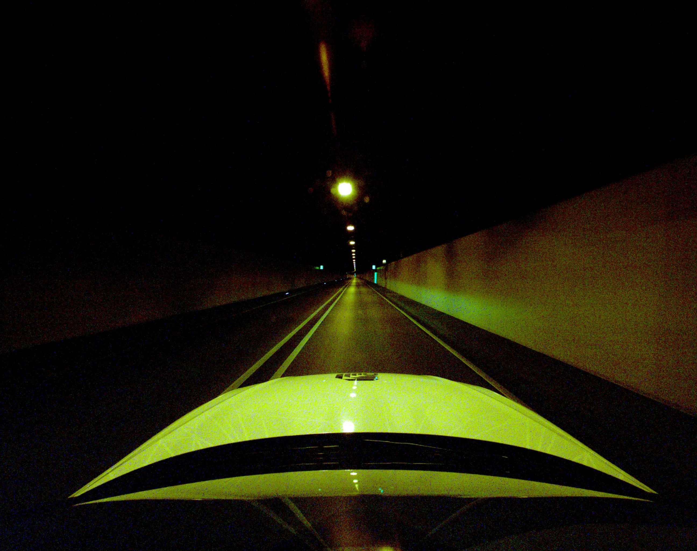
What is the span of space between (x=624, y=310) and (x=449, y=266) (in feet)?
19.9

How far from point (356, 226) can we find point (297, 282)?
12.3 metres

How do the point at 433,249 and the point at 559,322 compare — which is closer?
the point at 559,322

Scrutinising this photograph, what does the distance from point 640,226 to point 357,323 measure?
642 cm

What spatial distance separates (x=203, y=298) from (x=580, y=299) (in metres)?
11.6

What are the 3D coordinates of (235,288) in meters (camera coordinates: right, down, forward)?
(-6.07, 0.74, 13.39)

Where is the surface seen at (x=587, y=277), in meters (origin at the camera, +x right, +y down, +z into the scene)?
(3.41, 0.05, 3.80)

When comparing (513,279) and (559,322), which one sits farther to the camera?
(513,279)

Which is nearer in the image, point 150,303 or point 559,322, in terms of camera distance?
point 559,322

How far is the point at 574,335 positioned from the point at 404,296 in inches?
519

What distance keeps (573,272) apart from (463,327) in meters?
3.16

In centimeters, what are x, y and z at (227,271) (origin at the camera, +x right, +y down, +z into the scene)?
(-605, -10, 1258)

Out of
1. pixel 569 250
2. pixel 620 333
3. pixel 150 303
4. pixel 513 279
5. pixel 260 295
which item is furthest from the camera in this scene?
pixel 260 295

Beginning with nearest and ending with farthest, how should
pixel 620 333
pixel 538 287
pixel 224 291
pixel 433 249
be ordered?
pixel 620 333 → pixel 538 287 → pixel 433 249 → pixel 224 291

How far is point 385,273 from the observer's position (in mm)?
29998

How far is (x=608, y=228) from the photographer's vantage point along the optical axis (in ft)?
11.4

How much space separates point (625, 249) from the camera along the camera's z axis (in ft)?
10.7

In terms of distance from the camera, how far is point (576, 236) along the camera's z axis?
13.1 ft

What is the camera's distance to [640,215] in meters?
3.09

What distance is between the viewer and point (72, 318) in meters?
5.70

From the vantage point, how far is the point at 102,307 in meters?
6.37

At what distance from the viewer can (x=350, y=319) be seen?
355 inches

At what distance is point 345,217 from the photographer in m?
15.2
